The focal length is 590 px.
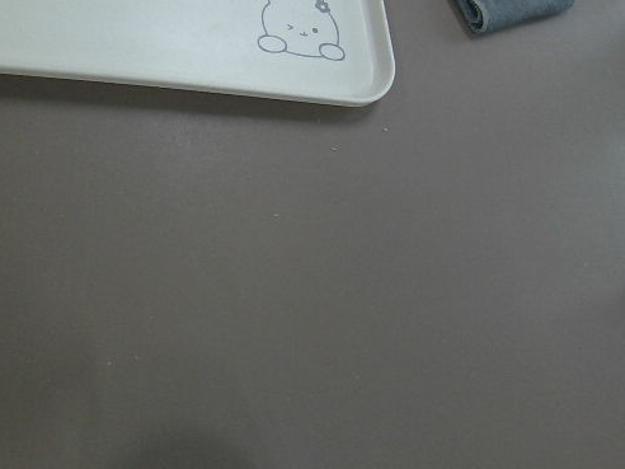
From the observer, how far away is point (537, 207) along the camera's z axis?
1.375ft

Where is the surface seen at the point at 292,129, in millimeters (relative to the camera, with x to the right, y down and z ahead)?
(-12, -62, 348)

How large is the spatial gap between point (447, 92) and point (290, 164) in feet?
0.46

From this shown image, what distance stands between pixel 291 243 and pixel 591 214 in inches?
9.60

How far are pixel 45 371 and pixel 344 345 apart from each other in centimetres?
15.1

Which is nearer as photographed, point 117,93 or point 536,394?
point 117,93

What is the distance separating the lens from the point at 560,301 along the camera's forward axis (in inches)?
15.84

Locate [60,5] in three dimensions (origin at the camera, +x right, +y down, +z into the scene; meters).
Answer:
(-0.133, -0.121, 0.304)

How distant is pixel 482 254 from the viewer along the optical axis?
1.261ft

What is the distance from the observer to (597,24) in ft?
1.70

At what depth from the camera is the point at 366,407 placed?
0.32 metres

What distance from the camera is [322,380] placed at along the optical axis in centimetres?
31.1

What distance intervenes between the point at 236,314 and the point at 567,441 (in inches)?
8.79

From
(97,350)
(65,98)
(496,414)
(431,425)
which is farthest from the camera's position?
(496,414)

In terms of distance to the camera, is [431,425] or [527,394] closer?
[431,425]

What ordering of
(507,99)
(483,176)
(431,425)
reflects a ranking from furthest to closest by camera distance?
(507,99) → (483,176) → (431,425)

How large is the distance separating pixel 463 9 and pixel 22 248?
0.35 meters

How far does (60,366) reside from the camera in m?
0.26

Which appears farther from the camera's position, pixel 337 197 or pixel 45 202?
pixel 337 197

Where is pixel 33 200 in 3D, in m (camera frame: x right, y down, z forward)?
(-0.132, -0.016, 0.272)

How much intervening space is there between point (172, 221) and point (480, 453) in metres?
0.21

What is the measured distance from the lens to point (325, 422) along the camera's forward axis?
305 mm

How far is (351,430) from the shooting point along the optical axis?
31.0cm
